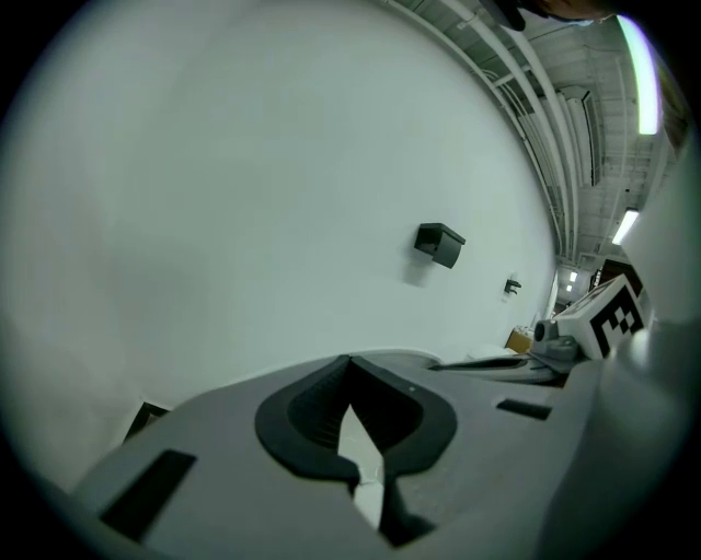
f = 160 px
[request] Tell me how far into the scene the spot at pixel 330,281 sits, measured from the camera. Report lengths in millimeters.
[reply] Close to 512 mm.
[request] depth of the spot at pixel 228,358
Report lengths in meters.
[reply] 0.439 m.
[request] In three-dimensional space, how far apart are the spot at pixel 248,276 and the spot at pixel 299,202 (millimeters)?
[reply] Around 251 mm.
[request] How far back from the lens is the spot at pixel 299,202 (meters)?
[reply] 0.428 m from the camera.
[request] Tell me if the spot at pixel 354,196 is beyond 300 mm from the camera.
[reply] Yes
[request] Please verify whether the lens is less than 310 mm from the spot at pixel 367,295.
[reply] No
